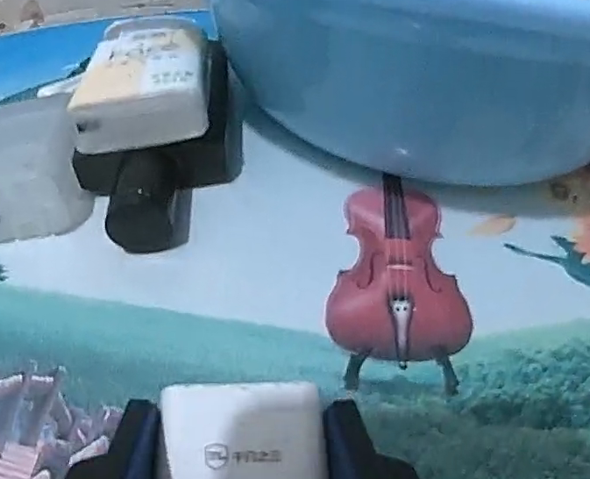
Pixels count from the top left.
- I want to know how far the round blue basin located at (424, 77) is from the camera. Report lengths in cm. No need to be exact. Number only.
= 14
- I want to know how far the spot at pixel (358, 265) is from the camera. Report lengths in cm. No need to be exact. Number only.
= 18
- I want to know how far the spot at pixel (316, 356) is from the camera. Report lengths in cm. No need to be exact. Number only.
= 15
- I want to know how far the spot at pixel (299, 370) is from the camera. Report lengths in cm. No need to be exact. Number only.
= 15
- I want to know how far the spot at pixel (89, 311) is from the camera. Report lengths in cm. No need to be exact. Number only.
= 17
